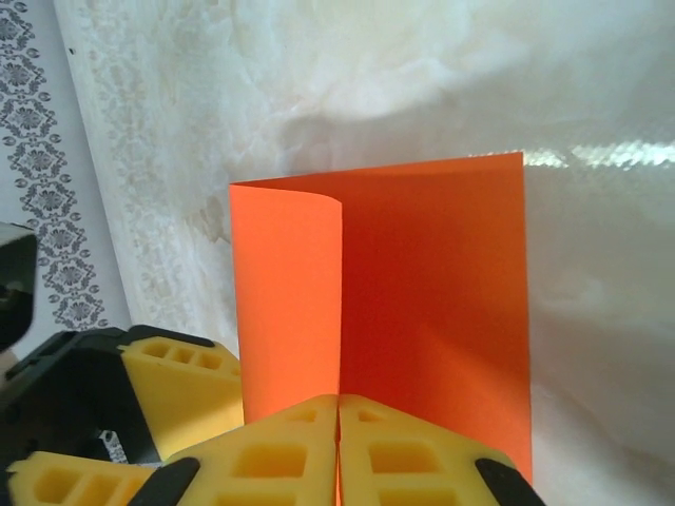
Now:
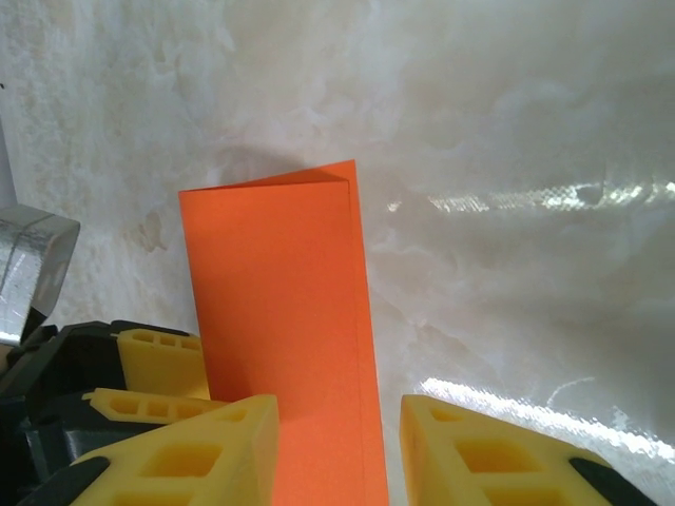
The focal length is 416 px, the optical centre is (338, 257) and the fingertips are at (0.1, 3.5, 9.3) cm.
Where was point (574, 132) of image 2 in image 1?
out of view
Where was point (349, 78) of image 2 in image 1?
[520, 1]
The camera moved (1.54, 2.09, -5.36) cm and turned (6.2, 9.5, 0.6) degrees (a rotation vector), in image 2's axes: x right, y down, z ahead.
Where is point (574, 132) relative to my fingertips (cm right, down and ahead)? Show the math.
In image 1: out of view, so can't triangulate
Depth by eye ≈ 9.2 cm
Right of the camera = (x − centre x) × depth / focal length = (574 − 338) × 9.2 / 416 = 5.2 cm
Down from the camera = (y − centre y) × depth / focal length = (132 − 257) × 9.2 / 416 = -2.8 cm
Offset = (right, down, depth) − fingertips = (5.2, -2.8, 9.2) − (0.1, 3.5, 9.3) = (5.1, -6.3, -0.1) cm
Between the fingers? no
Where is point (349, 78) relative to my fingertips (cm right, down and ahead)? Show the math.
In image 1: (520, 1)
Lens distortion: small
Without the rotation = (520, 1) rotated by (-6.2, -9.5, -0.6) degrees = (433, 70)
Shift in x = 433 − 349 = 84 px
Pixels from centre = 433 − 338 = 95 px
Depth = (focal length × move right − pixels from centre × move ahead) / shift = (416 × 1.54 − 95 × (-5.36)) / 84 = (640.64 − (-509.2)) / 84 = 1149.84 / 84 = 13.7 cm
Right of the camera = (x − centre x) × depth / focal length = (349 − 338) × 13.7 / 416 = 0.4 cm
Down from the camera = (y − centre y) × depth / focal length = (78 − 257) × 13.7 / 416 = -5.9 cm
Offset = (right, down, depth) − fingertips = (0.4, -5.9, 13.7) − (0.1, 3.5, 9.3) = (0.3, -9.4, 4.4) cm
Between the fingers? no
